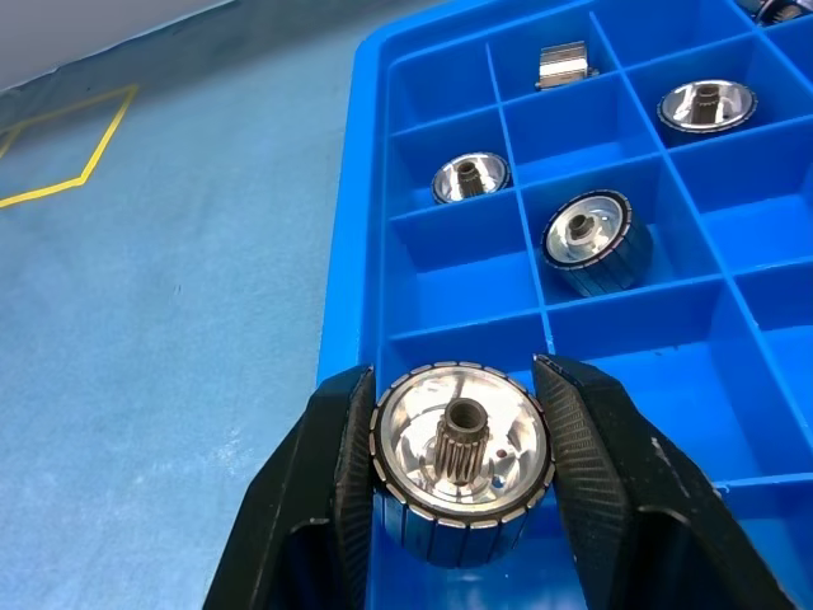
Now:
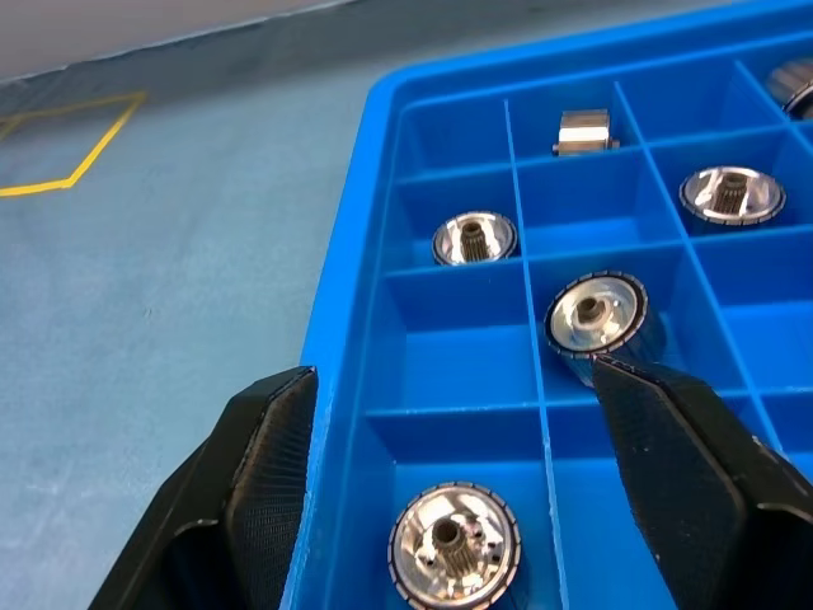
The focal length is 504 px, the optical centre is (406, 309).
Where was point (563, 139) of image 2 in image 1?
[544, 74]
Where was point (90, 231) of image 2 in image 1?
[110, 223]
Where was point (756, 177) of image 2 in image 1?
[728, 86]
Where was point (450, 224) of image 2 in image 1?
[446, 168]
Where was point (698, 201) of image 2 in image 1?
[676, 117]
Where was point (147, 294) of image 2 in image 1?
[174, 271]
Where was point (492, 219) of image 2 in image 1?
[484, 157]
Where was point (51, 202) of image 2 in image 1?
[67, 201]
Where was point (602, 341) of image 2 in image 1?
[594, 252]
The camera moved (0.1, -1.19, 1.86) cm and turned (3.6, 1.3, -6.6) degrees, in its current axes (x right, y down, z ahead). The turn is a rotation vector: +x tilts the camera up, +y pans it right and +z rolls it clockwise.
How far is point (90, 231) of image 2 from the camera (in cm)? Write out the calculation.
Same point in image 1: (110, 223)
Lens distortion: small
Corrected for the turn = (110, 223) rotated by (-3.6, -1.3, 6.6) degrees = (108, 220)
Parallax in x = 108 - 90 = 18 px
Pixels from centre = 108 - 406 = -298 px
Depth = (focal length · move right - pixels from centre · move ahead) / parallax = (504 · 0.1 - (-298) · 1.86) / 18 = (50.4 - (-554.28)) / 18 = 604.68 / 18 = 33.6 cm
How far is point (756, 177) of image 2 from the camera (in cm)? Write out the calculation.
Same point in image 1: (728, 86)
Lens distortion: small
Corrected for the turn = (728, 86) rotated by (-3.6, -1.3, 6.6) degrees = (726, 162)
Parallax in x = 726 - 756 = -30 px
Pixels from centre = 726 - 406 = 320 px
Depth = (focal length · move right - pixels from centre · move ahead) / parallax = (504 · 0.1 - 320 · 1.86) / (-30) = (50.4 - 595.2) / (-30) = -544.8 / (-30) = 18.2 cm
